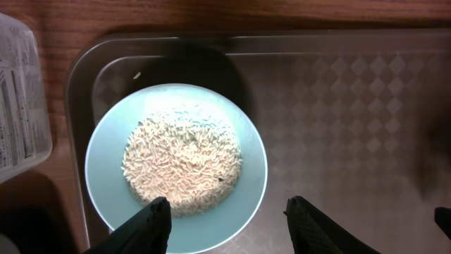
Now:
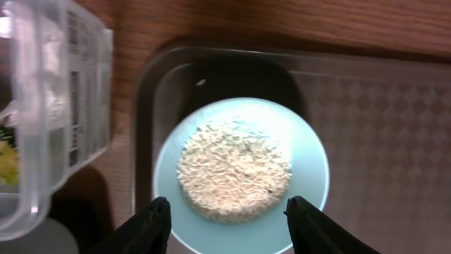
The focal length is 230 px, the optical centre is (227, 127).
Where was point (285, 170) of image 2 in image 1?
[234, 156]
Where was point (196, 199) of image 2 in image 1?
[144, 194]
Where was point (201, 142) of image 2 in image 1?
[143, 136]
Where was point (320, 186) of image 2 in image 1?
[262, 168]
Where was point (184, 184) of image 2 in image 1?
[131, 180]
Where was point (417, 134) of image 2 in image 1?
[371, 105]
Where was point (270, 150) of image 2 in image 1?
[216, 137]
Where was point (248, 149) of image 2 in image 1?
[193, 139]
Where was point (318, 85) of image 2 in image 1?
[259, 65]
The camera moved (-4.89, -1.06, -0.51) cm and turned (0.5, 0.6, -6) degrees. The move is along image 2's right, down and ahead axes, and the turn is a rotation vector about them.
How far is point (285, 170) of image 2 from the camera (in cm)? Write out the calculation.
In image 1: (234, 156)
Lens distortion: small
With the camera's turn undone = (234, 156) rotated by (-0.5, -0.6, 6) degrees = (228, 158)
Disparity in x = 228 - 285 = -57 px
Pixels from centre = 228 - 227 = 1 px
Depth = (focal length × move right - pixels from centre × move ahead) / disparity = (230 × (-4.89) - 1 × (-0.51)) / (-57) = (-1124.7 - (-0.51)) / (-57) = -1124.19 / (-57) = 19.7 cm
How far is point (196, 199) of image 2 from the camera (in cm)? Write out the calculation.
In image 1: (144, 194)
Lens distortion: small
With the camera's turn undone = (144, 194) rotated by (-0.5, -0.6, 6) degrees = (134, 187)
Disparity in x = 134 - 196 = -62 px
Pixels from centre = 134 - 227 = -93 px
Depth = (focal length × move right - pixels from centre × move ahead) / disparity = (230 × (-4.89) - (-93) × (-0.51)) / (-62) = (-1124.7 - 47.43) / (-62) = -1172.13 / (-62) = 18.9 cm
